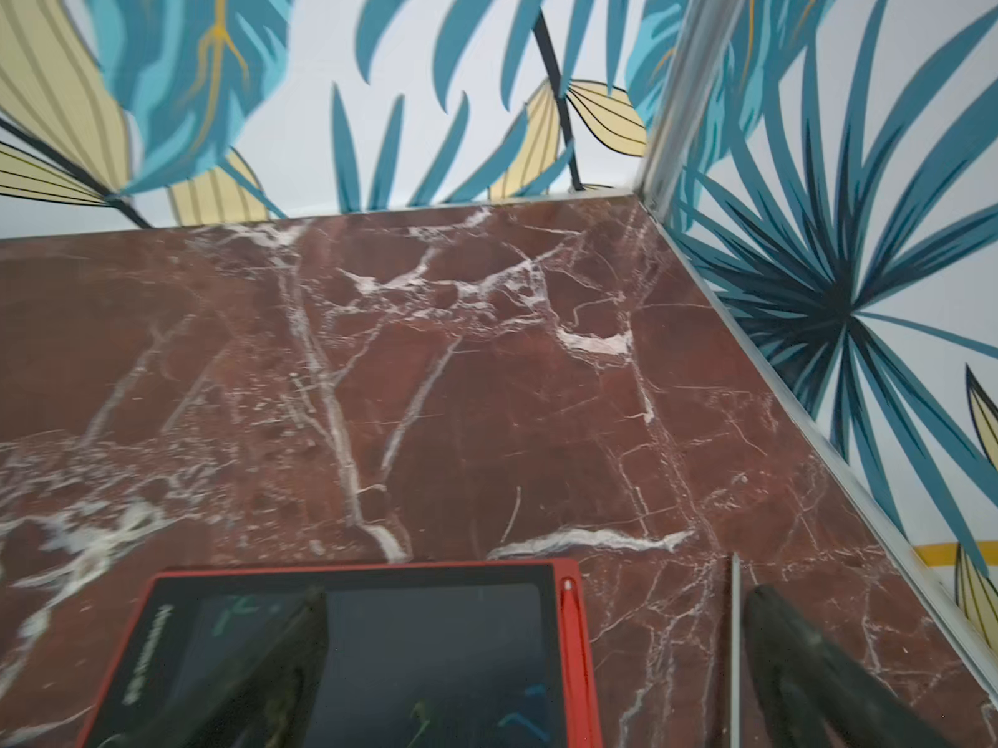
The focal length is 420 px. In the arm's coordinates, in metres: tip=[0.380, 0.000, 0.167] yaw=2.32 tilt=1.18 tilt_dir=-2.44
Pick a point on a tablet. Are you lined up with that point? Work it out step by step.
Tablet: at (455, 656)
Going straight down, the gripper lands at: (502, 688)
Offset right in the image ≈ -0.025 m
Offset up in the image ≈ 0.013 m
Image right, in the arm's axes = (cos(yaw), sin(yaw)) = (cos(2.32), sin(2.32)) = (-0.681, 0.732)
Image up, in the arm's axes = (-sin(yaw), cos(yaw)) = (-0.732, -0.681)
Move = offset right * image right + offset up * image up = -0.025 * (-0.681, 0.732) + 0.013 * (-0.732, -0.681) = (0.008, -0.027) m
Goal = tip + move = (0.380, 0.000) + (0.008, -0.027) = (0.388, -0.027) m
Distance to move = sqrt(0.008^2 + (-0.027)^2) = 0.028 m
Lined up (within 0.02 m)? 0.028 >= 0.02, so no
